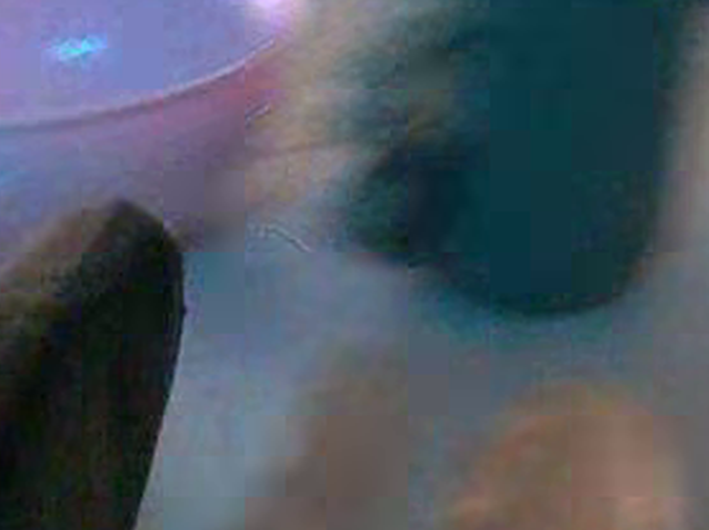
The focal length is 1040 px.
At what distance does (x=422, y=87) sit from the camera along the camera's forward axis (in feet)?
0.724

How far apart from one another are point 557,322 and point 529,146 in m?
0.055

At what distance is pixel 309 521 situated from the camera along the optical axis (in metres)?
0.202

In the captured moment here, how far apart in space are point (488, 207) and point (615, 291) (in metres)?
0.047

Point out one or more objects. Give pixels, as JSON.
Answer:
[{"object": "cup", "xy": [547, 98]}]

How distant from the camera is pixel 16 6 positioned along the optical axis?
32.2cm

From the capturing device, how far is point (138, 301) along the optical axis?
9.0 centimetres

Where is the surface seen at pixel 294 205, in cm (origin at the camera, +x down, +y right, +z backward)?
(-1.8, -1.7, -30.3)

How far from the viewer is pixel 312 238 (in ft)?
0.950

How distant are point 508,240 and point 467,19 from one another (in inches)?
2.15

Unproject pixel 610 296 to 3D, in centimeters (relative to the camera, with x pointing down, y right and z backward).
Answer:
(0.8, 6.4, -25.6)

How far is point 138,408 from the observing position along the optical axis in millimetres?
91

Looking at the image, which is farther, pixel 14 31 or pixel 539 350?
pixel 14 31

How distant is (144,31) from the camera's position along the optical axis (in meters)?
0.321

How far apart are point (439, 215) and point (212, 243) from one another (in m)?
0.079

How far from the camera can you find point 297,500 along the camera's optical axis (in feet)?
0.679

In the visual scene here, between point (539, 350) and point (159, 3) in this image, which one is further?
point (159, 3)
